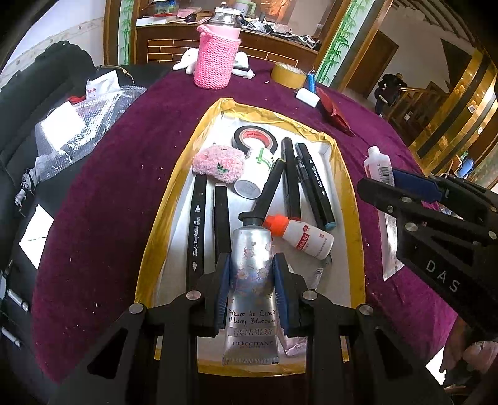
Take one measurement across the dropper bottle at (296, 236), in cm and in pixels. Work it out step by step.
True size ≈ 2.6 cm
Edge pixels: (292, 246), (304, 222)
Size in pixels = sqrt((304 - 292)^2 + (246 - 222)^2) = 27 px
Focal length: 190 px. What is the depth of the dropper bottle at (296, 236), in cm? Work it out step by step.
Depth = focal length * true size / size in pixels = 190 * 2.6 / 27 = 18.3 cm
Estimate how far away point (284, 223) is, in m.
0.183
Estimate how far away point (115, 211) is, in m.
0.161
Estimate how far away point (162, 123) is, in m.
0.242
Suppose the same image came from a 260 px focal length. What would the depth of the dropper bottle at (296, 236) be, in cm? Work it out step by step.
Depth = focal length * true size / size in pixels = 260 * 2.6 / 27 = 25.0 cm
